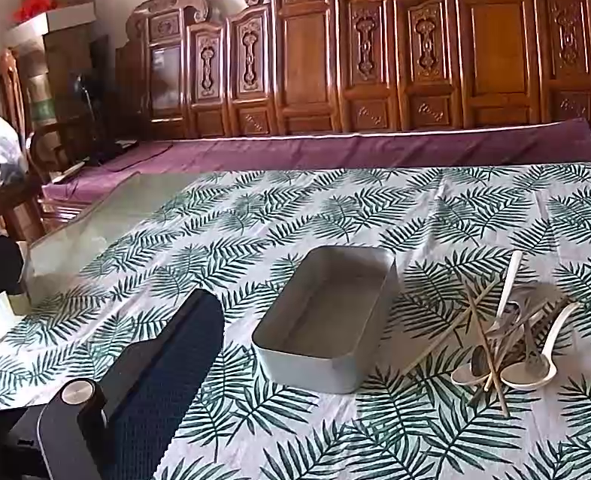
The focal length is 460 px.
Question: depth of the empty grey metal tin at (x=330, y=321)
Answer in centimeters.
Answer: About 57.9 cm.

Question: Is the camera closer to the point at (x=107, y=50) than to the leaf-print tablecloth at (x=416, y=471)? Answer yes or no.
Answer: No.

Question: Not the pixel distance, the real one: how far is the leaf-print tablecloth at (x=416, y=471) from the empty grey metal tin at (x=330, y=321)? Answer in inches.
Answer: Estimated: 9.6 in.

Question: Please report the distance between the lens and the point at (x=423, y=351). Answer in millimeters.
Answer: Somewhere near 495 mm.

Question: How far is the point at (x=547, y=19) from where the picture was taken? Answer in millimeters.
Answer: The depth is 1203 mm.

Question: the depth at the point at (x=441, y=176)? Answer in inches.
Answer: 34.4 in.

